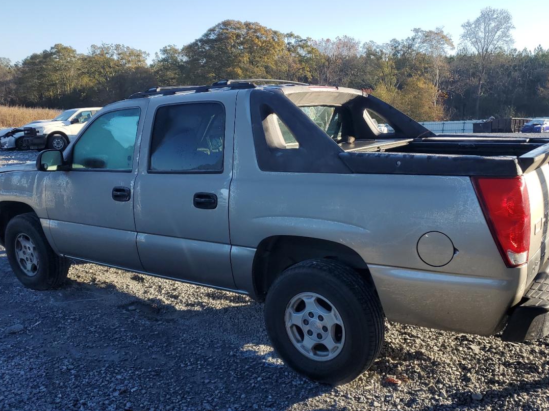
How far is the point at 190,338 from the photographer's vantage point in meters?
4.03

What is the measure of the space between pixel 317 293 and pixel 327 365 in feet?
1.61

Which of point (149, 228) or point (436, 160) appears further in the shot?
point (149, 228)

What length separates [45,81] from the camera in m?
67.7

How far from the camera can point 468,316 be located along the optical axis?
277cm

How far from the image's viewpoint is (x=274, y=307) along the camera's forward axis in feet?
10.9

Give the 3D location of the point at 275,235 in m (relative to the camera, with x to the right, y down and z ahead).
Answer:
(0.01, 0.20, 3.34)

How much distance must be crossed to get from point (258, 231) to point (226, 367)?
1.02 metres

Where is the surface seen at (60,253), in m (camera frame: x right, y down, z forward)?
(-2.10, 0.48, 4.89)

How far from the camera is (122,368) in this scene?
3.56 m

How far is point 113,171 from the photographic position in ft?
14.1

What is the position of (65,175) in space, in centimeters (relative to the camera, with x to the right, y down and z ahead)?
(-197, -28, 469)

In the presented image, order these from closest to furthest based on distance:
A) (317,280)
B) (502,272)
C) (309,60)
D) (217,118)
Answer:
(502,272)
(317,280)
(217,118)
(309,60)

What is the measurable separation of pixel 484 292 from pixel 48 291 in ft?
14.3

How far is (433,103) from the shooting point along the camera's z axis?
48.2 metres

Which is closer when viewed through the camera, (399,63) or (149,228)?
(149,228)

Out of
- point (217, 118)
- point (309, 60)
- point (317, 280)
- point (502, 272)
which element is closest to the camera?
point (502, 272)

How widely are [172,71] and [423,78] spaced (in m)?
30.2

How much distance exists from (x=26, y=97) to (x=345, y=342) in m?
75.6

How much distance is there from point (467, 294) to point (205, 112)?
7.56ft

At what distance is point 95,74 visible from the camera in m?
70.6

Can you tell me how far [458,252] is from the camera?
8.77ft

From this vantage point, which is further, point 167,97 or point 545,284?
point 167,97
